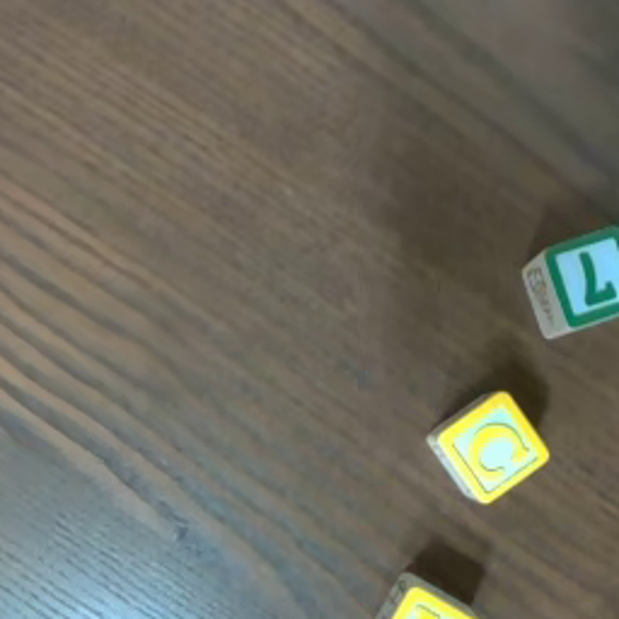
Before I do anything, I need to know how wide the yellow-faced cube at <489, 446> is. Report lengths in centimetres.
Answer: 3.2 centimetres
